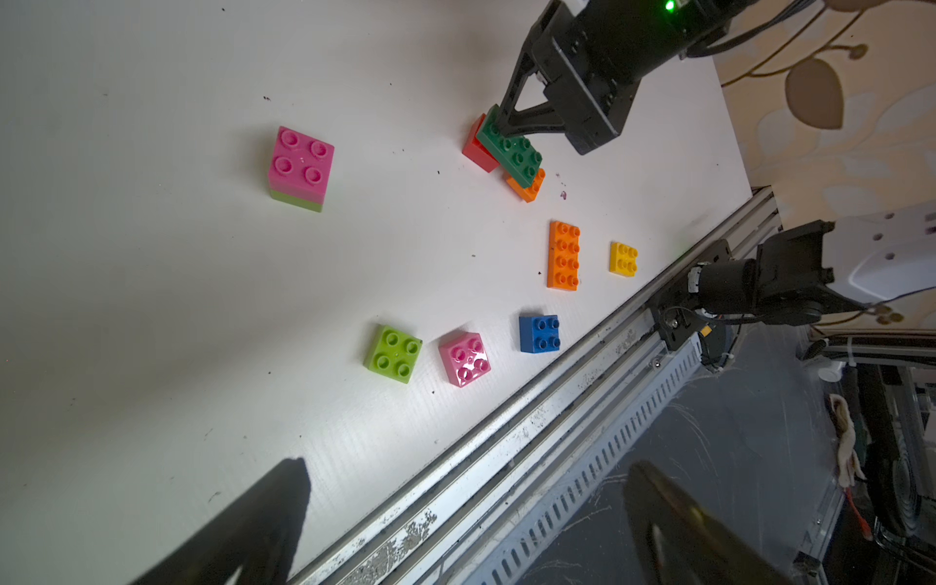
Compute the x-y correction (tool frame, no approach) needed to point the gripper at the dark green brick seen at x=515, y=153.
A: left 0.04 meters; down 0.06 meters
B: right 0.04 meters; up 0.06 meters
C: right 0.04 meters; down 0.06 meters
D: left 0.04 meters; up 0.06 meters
B: right 0.04 meters; up 0.06 meters
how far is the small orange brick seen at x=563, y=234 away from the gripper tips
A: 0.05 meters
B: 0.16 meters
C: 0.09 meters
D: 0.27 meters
D: 0.27 meters
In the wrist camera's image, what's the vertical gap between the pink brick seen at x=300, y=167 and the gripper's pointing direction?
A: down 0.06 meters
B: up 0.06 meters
B: up 0.06 meters
